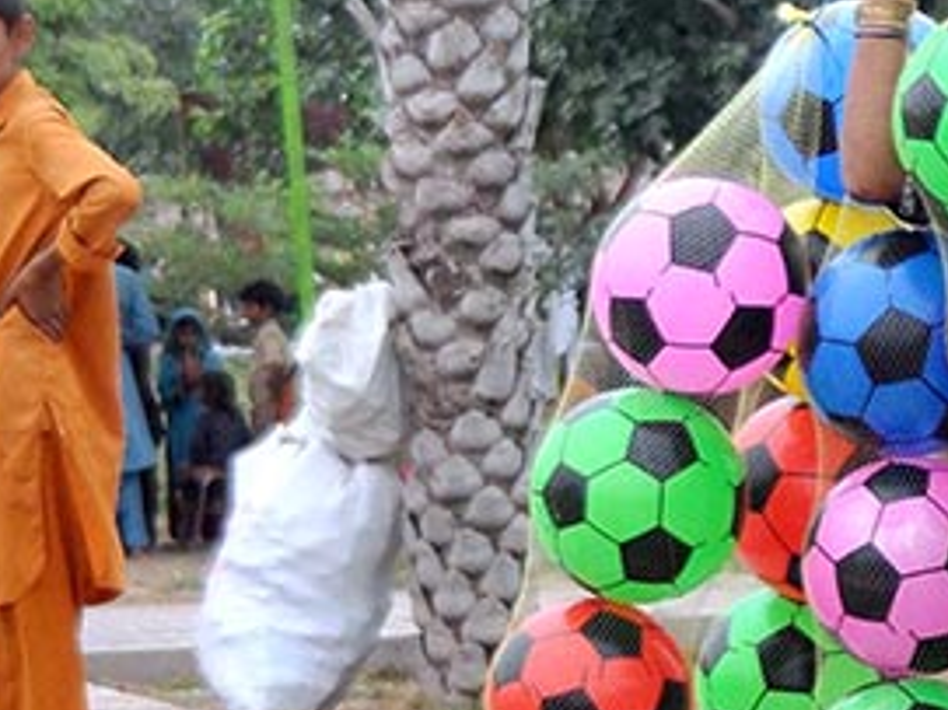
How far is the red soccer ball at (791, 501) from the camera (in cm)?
552.7
